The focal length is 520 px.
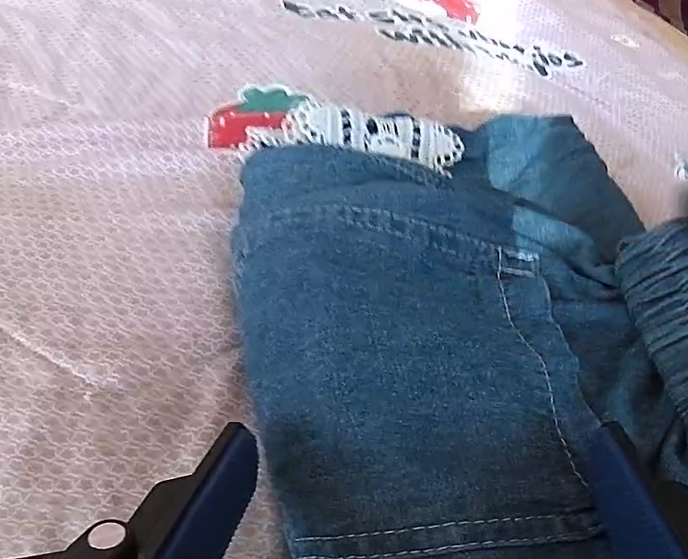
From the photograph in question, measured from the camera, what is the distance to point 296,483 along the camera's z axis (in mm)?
112

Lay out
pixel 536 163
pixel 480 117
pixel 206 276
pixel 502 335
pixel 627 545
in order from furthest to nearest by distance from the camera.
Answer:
pixel 480 117 > pixel 536 163 > pixel 206 276 > pixel 502 335 > pixel 627 545

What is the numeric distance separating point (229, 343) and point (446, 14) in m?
0.351

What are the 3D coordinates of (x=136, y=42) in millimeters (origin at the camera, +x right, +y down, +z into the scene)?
(-119, -131, 255)

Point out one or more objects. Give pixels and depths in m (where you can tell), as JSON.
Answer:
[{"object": "folded pants", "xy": [421, 405], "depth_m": 0.117}, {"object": "bed", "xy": [38, 201], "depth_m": 0.173}, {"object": "lace hem", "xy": [374, 133]}]

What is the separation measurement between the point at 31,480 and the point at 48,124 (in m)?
0.157

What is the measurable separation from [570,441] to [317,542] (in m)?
0.064

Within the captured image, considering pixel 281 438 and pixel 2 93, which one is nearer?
pixel 281 438

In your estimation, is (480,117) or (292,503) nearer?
(292,503)

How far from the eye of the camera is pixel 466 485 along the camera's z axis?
0.106 metres

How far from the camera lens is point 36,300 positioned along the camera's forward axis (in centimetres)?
14.8

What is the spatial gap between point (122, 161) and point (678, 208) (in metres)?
0.308

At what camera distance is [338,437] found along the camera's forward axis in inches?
4.53

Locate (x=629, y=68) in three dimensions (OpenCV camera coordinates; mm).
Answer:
(272, -212, 428)

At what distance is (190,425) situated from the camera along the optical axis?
0.136m

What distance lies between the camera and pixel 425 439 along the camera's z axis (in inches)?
4.43

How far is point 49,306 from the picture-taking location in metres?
0.148

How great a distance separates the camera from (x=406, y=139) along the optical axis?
183mm
